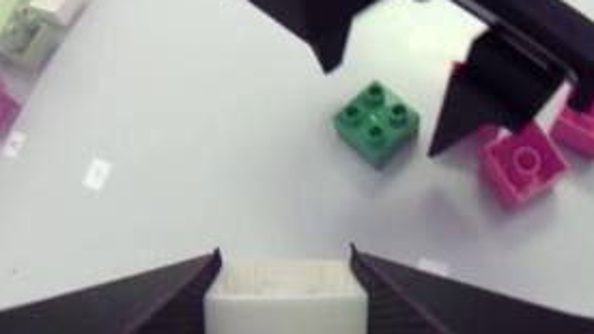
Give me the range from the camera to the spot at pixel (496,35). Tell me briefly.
Around 0.150 m.
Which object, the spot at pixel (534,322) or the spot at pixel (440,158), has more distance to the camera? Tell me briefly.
I think the spot at pixel (440,158).
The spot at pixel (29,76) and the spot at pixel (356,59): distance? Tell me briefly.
0.232 m
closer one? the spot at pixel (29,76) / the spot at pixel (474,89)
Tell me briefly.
Should be the spot at pixel (474,89).
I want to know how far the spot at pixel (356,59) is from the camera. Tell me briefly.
Looks like 0.275 m.
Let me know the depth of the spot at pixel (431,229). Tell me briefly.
About 0.230 m from the camera.
